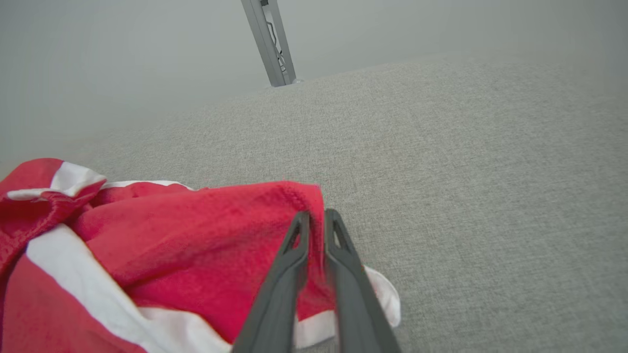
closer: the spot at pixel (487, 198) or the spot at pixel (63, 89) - The spot at pixel (487, 198)
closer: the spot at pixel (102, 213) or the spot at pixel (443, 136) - The spot at pixel (102, 213)
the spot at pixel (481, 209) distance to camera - 147 millimeters
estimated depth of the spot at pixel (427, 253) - 137 millimeters
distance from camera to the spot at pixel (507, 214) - 142 millimeters
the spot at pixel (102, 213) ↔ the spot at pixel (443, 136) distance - 248 millimeters
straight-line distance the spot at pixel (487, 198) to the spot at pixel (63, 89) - 886 millimeters
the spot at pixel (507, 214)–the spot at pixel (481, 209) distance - 14 millimeters
